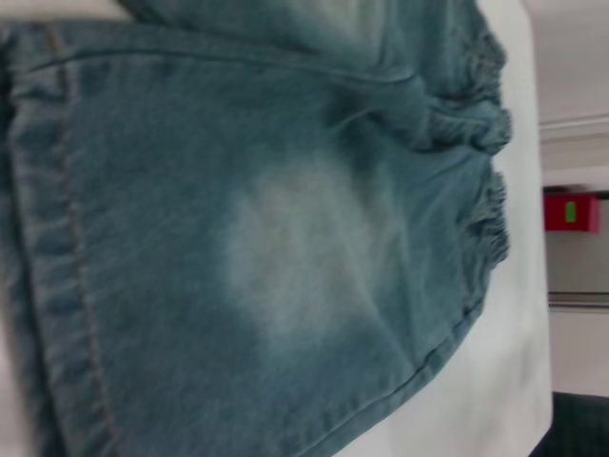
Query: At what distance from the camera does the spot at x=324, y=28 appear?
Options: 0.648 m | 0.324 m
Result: 0.324 m
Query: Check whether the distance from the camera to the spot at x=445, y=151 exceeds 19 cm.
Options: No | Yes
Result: Yes
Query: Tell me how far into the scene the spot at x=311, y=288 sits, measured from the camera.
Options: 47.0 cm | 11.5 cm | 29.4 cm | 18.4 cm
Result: 29.4 cm
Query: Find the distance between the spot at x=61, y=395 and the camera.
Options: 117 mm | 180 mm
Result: 180 mm
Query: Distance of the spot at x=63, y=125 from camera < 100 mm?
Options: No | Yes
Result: No
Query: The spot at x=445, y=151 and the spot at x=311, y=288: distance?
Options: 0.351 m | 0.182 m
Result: 0.182 m
